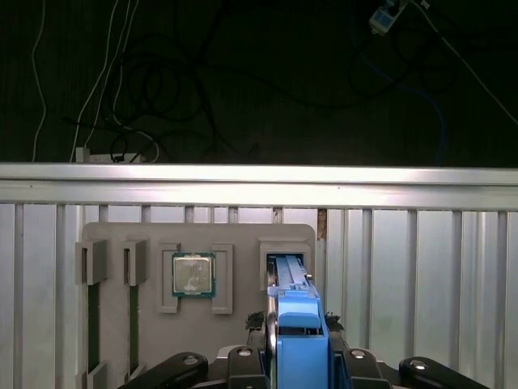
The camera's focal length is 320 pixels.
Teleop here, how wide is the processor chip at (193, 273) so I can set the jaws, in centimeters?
About 3.6 cm
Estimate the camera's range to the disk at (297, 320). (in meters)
About 0.134 m
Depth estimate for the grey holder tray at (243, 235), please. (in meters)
About 0.280 m
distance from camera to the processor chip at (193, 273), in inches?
About 10.6 in
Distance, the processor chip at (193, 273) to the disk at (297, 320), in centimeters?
About 15.3 cm
